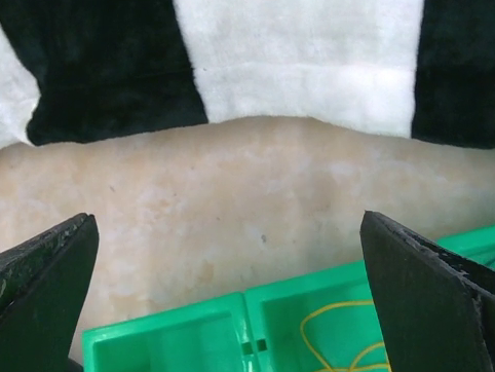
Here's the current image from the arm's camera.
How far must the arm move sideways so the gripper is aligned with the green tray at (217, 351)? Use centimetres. Looks like 1.5 centimetres to the left.
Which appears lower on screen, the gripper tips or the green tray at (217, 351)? The green tray at (217, 351) is lower in the image.
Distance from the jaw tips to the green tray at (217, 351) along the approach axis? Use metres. 0.031 metres forward.
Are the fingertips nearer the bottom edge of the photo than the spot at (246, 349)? No.
